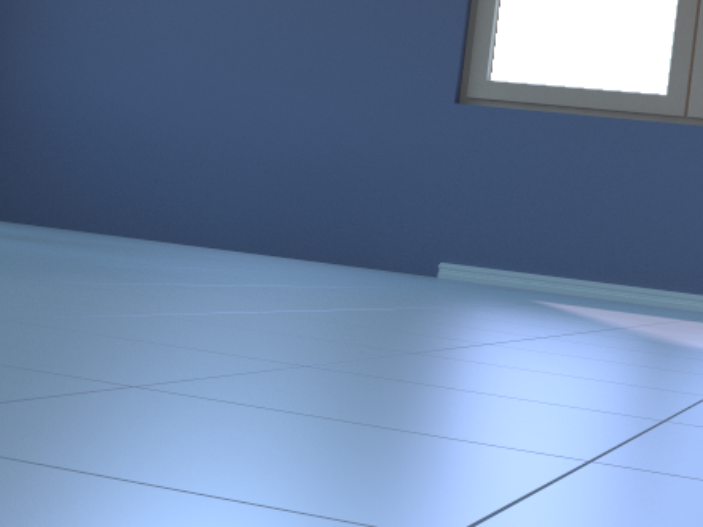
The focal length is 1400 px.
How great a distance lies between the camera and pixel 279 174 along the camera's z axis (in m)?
5.97

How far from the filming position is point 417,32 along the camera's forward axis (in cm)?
576

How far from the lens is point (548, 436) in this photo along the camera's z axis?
3.82ft

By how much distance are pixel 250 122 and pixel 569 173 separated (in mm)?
1408

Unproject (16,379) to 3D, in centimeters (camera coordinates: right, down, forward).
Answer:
(-27, 9, 116)

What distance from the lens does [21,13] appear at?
21.2ft

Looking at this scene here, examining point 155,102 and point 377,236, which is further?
point 155,102

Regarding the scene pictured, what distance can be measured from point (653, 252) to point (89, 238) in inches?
85.2

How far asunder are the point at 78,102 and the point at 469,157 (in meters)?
1.84

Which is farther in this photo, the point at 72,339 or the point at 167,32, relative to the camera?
the point at 167,32

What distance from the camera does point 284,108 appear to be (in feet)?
19.6

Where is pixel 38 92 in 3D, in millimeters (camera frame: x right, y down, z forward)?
(-1394, -768, 6410)

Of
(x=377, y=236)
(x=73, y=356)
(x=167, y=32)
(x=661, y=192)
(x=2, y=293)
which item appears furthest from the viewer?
(x=167, y=32)

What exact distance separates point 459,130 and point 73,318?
13.2 ft

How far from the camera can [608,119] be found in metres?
5.45

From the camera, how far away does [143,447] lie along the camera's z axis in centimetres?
90

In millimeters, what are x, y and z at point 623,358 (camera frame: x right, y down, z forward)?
(430, 151, 2201)

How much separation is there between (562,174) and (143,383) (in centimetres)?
444

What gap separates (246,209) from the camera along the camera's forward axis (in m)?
6.02

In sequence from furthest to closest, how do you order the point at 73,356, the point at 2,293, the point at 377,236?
the point at 377,236 > the point at 2,293 > the point at 73,356

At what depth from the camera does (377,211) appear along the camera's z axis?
5.80m

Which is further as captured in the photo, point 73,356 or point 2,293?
point 2,293

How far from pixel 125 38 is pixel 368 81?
116cm
